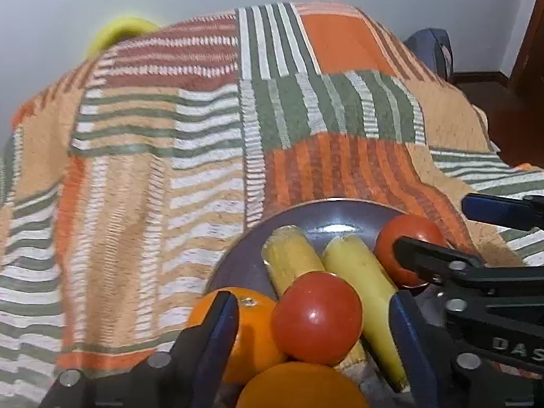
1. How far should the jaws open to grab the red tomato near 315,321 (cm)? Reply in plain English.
Close to 4.2 cm.
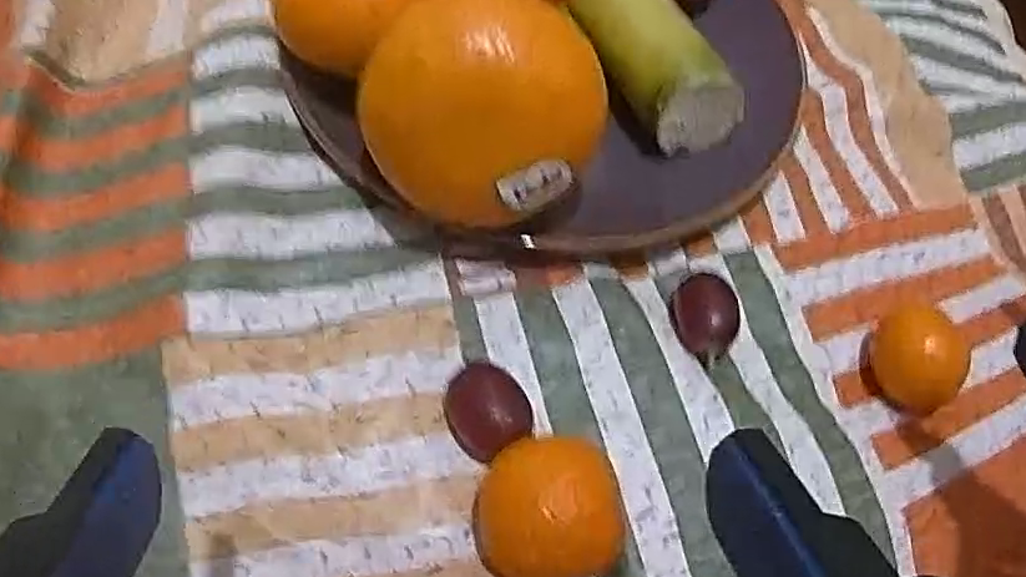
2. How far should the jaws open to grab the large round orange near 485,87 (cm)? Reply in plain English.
Close to 6.4 cm.
